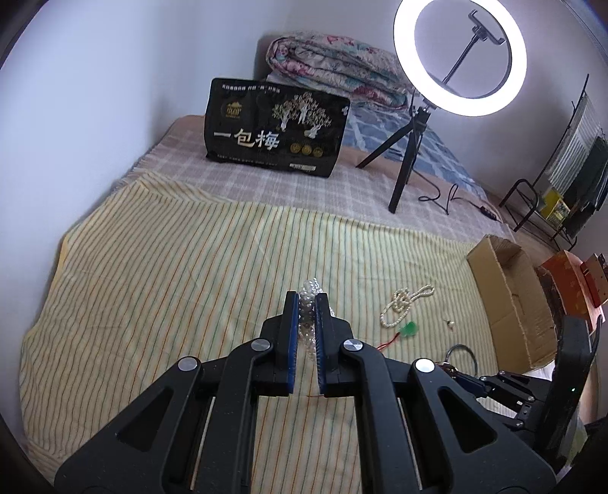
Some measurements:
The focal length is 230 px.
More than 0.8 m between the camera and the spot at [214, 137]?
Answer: No.
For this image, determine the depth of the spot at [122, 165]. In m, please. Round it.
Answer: 0.30
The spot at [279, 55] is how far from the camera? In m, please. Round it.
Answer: 0.79
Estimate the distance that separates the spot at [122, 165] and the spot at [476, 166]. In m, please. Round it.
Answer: 2.25
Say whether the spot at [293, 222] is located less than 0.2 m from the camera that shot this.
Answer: No.
